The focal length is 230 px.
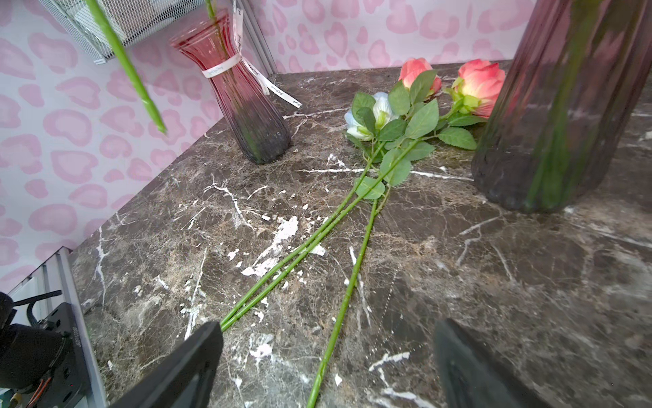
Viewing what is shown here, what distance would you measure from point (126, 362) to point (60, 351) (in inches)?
4.43

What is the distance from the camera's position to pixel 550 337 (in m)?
0.178

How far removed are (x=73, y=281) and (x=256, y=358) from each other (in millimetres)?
458

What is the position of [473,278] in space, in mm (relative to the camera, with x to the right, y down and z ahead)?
(144, 67, 220)

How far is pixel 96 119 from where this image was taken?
0.524 meters

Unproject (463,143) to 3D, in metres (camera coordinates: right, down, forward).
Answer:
(0.185, -0.075, 0.303)

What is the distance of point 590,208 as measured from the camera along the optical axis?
0.221 metres

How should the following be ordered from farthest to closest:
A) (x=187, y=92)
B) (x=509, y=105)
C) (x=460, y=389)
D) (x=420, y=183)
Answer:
(x=187, y=92)
(x=420, y=183)
(x=509, y=105)
(x=460, y=389)

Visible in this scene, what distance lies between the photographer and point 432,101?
0.330 metres

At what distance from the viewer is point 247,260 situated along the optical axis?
1.074ft

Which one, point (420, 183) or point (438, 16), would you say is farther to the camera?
point (438, 16)

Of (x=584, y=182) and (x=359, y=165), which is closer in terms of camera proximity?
(x=584, y=182)

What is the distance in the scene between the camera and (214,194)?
456 millimetres

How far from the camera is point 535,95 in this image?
0.176 m

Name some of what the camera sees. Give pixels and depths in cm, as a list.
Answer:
- banded vase (247, 106): 38.8 cm

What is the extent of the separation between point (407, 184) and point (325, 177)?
0.129 meters

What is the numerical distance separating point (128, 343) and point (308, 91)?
584mm

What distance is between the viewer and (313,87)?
1.977 feet
